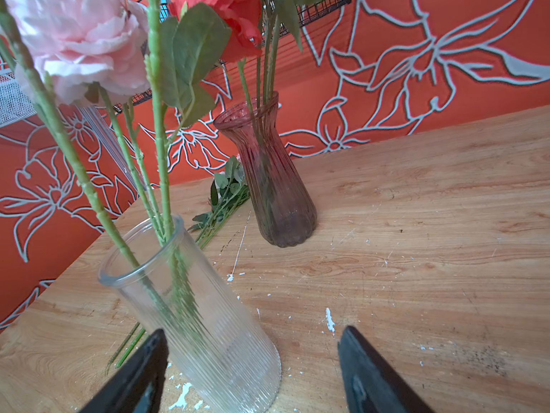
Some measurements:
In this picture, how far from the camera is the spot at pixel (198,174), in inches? About 31.9 inches from the camera.
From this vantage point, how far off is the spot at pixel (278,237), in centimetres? 40.4 centimetres from the camera.
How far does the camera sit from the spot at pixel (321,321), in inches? Maybe 11.8 inches.
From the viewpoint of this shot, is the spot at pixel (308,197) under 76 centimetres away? Yes.
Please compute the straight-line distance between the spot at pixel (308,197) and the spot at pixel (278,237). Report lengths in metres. They're about 0.078 metres apart.
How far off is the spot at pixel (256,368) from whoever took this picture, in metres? Looks like 0.233 metres.
